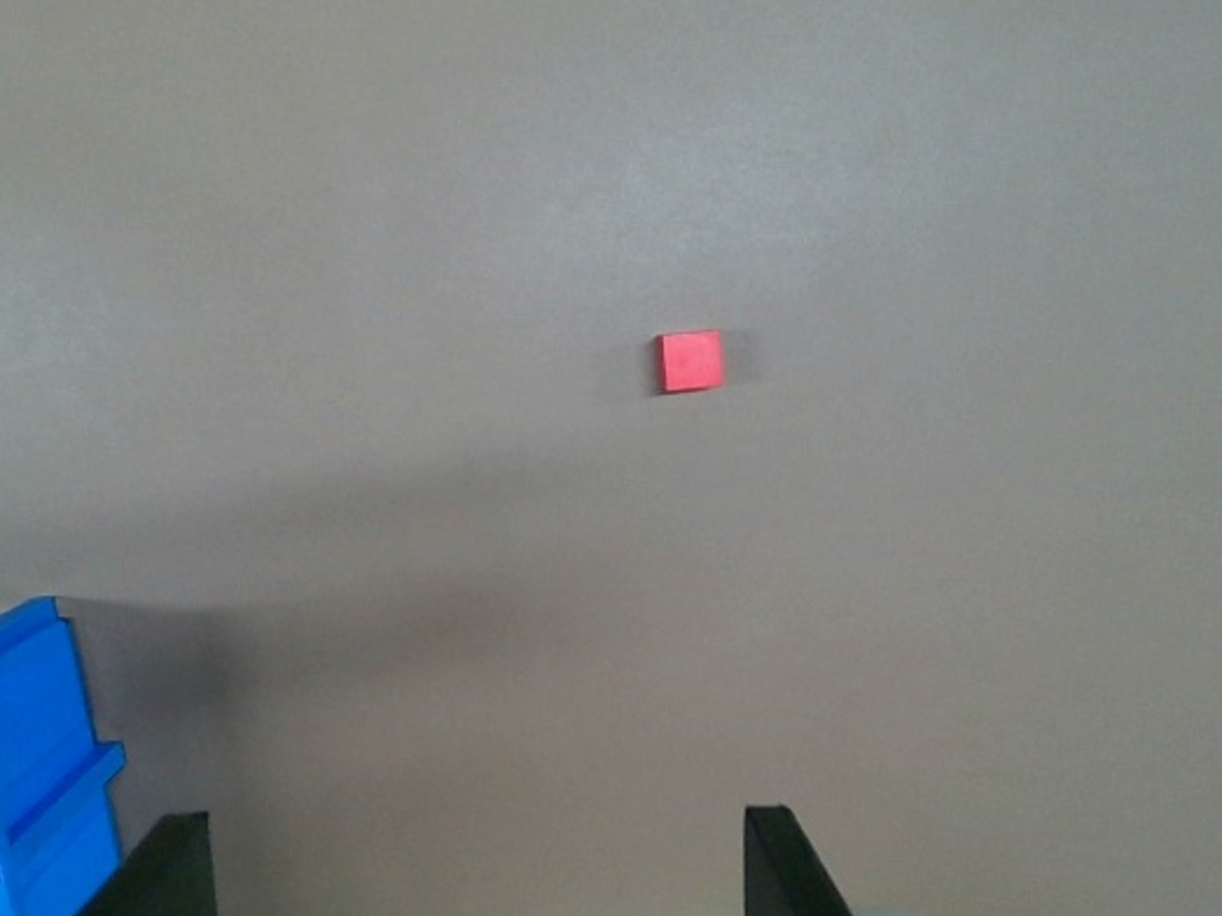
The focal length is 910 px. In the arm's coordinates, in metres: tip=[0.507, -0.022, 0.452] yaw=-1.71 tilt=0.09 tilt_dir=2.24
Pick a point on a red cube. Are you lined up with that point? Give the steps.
Red cube: at (692, 361)
Spot straight below the gripper: (556, 464)
Gap right in the picture ~ 0.087 m
Gap up in the picture ~ 0.070 m
Picture right, in the arm's axes = (cos(yaw), sin(yaw)) = (cos(-1.71), sin(-1.71)) = (-0.139, -0.990)
Picture up, in the arm's axes = (-sin(yaw), cos(yaw)) = (0.990, -0.139)
Move = gap right * picture right + gap up * picture up = 0.087 * (-0.139, -0.990) + 0.070 * (0.990, -0.139) = (0.057, -0.096) m
New position = tip + move = (0.507, -0.022) + (0.057, -0.096) = (0.564, -0.118) m
Length of the move = sqrt(0.057**2 + (-0.096)**2) = 0.112 m
Lined up (within 0.02 m)? 0.112 >= 0.02, so no
